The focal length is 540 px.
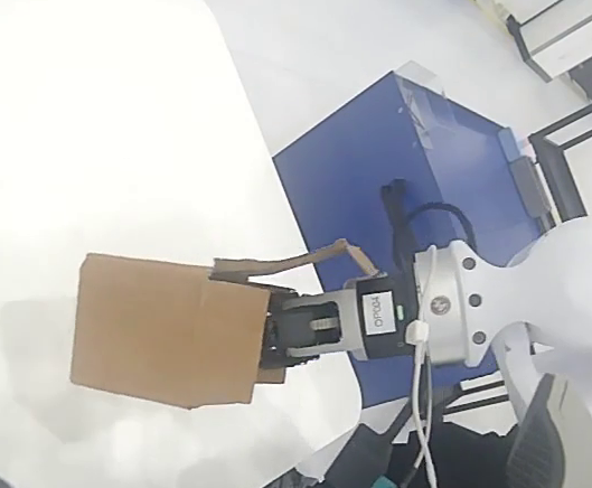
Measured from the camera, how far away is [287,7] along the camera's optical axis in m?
2.591

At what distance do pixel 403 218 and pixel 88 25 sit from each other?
411 millimetres

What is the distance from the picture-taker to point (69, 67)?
53.1 centimetres

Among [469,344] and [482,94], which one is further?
[482,94]

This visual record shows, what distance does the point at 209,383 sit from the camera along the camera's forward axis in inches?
11.96

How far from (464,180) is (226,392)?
623mm

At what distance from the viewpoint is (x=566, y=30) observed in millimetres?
5625

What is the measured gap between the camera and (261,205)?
666mm

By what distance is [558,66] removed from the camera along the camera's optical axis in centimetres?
597.2

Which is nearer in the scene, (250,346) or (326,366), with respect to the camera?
(250,346)

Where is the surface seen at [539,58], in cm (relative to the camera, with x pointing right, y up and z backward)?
(247.8, 185.7, -589.4)

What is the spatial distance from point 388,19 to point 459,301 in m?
3.501

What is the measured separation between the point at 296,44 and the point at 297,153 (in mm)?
1833

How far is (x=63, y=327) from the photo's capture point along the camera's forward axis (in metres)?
0.403

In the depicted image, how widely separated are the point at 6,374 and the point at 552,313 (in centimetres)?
35.9

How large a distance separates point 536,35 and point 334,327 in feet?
20.723

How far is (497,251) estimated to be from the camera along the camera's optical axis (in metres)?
0.868

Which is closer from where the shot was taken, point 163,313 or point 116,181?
point 163,313

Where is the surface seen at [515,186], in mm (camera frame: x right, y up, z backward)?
(439, 112, -1121)

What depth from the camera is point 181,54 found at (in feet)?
2.206

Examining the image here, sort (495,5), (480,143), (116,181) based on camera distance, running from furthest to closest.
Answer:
(495,5), (480,143), (116,181)

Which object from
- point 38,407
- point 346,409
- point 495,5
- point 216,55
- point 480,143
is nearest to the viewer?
point 38,407

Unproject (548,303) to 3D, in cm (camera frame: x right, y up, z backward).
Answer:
(14.9, -3.5, -31.7)
